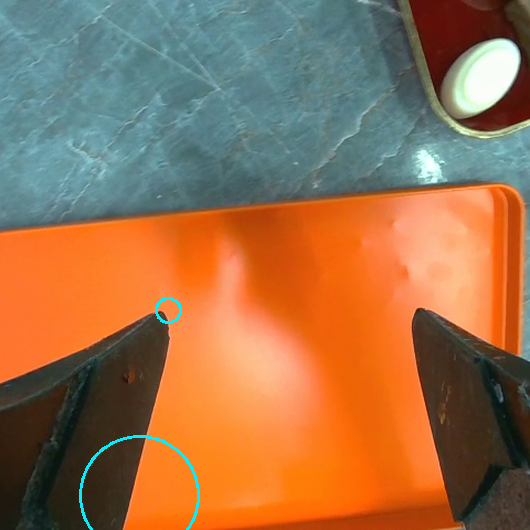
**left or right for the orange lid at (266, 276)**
left

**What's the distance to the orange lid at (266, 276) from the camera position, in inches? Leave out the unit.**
8.9

